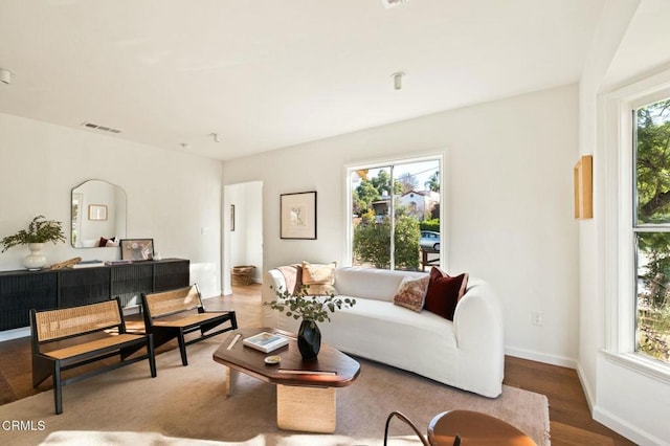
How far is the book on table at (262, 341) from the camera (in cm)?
235.7
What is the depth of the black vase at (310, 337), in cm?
210.5
